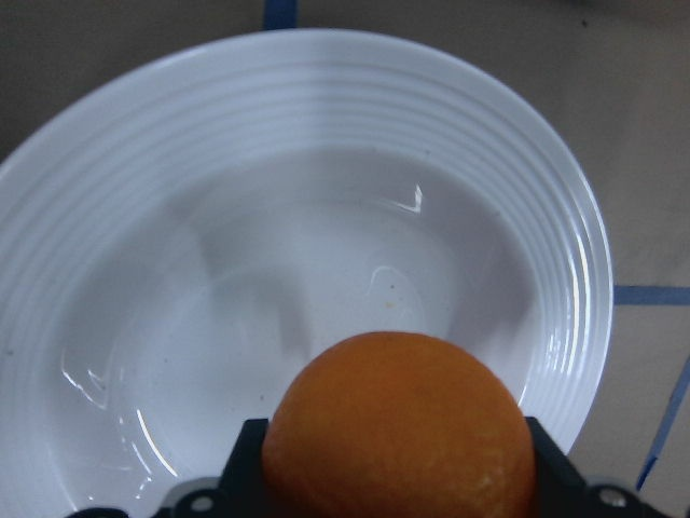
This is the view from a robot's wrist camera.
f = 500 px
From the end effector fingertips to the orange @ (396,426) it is 2 inches.
